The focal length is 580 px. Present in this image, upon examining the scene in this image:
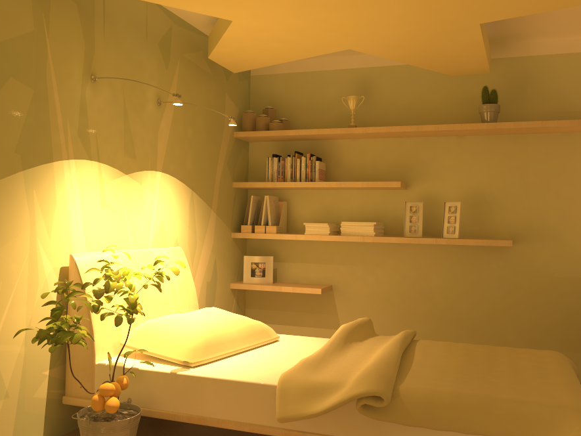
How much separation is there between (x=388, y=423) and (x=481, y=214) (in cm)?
237

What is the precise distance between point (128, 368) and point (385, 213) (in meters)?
2.44

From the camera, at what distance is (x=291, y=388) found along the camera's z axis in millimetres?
2380

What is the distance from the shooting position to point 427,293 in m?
4.38

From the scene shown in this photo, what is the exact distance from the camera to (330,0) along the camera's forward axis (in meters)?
2.83

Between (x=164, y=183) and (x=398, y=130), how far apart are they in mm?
1696

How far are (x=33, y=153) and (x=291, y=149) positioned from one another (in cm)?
244

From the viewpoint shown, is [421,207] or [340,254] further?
[340,254]

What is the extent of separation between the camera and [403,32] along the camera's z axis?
3.28m

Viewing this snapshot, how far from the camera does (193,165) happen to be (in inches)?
159

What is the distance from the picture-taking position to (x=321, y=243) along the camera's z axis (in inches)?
184

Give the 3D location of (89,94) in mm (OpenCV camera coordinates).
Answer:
(-1037, -635, 3005)

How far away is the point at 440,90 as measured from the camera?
4372mm

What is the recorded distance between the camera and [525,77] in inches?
164

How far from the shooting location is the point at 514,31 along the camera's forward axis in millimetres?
3953

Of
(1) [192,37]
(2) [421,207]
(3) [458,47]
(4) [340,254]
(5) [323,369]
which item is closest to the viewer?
(5) [323,369]

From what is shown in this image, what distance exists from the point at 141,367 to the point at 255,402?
1.91ft

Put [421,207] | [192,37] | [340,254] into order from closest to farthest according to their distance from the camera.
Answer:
[192,37], [421,207], [340,254]

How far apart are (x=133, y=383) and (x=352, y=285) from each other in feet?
7.41

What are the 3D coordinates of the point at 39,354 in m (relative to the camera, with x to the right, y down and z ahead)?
(-1.16, 0.63, 2.72)

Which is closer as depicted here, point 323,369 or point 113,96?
point 323,369

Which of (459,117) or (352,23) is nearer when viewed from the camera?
(352,23)

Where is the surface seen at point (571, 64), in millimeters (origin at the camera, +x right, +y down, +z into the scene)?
(1977, -1079, 4066)
